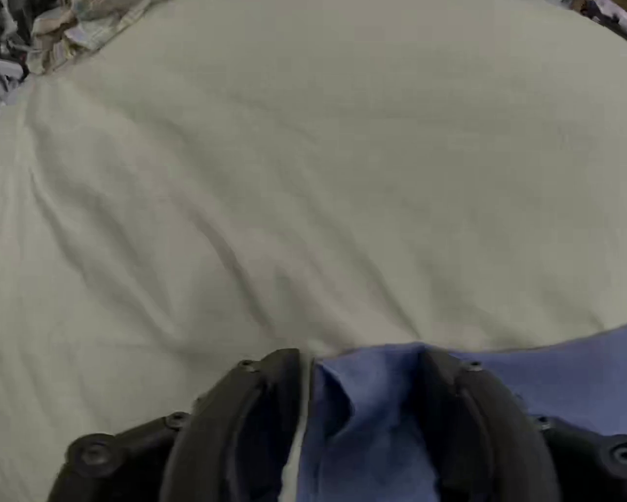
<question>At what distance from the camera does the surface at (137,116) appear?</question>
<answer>181 millimetres</answer>
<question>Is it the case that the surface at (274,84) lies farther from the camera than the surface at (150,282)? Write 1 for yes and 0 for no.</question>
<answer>1</answer>
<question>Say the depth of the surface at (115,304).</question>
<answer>126 millimetres</answer>
